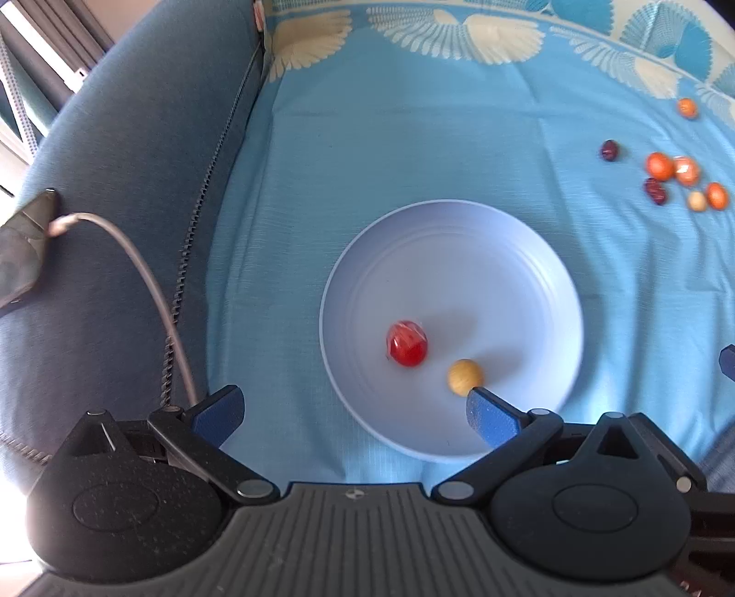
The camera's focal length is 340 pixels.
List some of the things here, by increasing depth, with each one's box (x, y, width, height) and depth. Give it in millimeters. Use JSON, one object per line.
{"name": "yellow ball", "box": [447, 359, 37, 39], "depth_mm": 229}
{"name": "red wrapped candy", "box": [386, 320, 42, 47], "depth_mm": 232}
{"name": "light blue plate", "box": [320, 200, 263, 262], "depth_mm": 257}

